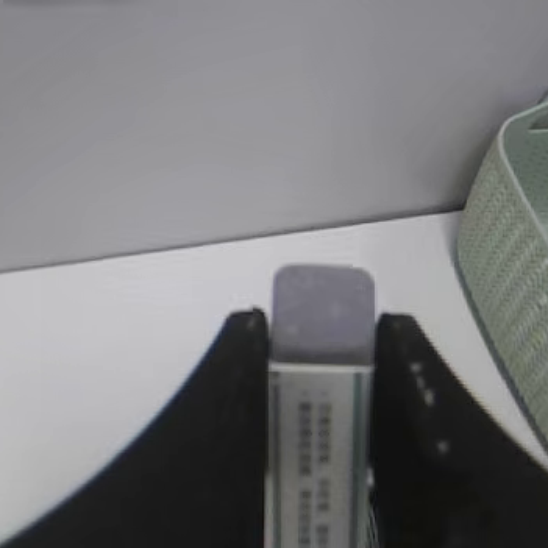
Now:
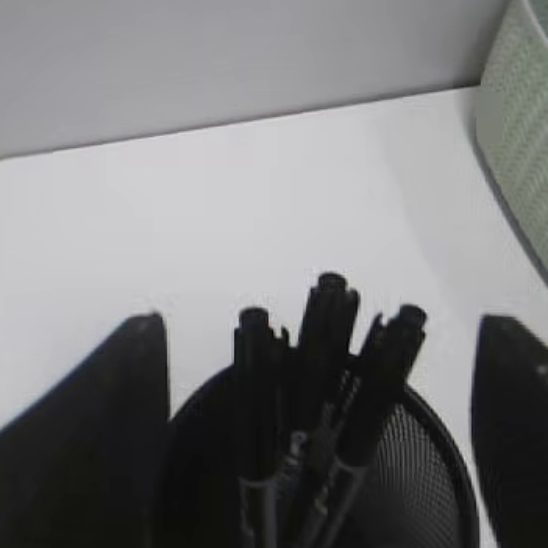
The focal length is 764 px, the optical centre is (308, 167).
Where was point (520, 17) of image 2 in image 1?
[497, 163]
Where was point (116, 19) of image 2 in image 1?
[146, 152]
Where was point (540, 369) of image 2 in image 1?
on the gripper
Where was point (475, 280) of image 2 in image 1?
hidden
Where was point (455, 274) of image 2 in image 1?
hidden
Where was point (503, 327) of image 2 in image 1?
on the gripper
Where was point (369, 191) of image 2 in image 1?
hidden
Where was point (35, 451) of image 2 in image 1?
on the gripper
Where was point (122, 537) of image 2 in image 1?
on the gripper
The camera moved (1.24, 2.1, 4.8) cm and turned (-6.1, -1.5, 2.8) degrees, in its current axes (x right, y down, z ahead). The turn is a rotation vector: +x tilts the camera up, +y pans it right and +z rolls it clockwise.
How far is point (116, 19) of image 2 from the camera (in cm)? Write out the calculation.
In image 1: (146, 152)
Lens distortion: small
Without the rotation = (146, 152) rotated by (6.1, 1.5, -2.8) degrees = (163, 78)
Disparity in y = 78 - 19 = 59 px
Pixels from centre = 78 - 167 = -89 px
Depth = (focal length · move down - pixels from centre · move ahead) / disparity = (764 · 2.1 - (-89) · 4.8) / 59 = (1604.4 - (-427.2)) / 59 = 2031.6 / 59 = 34.4 cm
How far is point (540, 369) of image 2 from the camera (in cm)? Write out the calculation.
In image 1: it moves with the camera, so can't triangulate
Depth by eye ≈ 9.8 cm
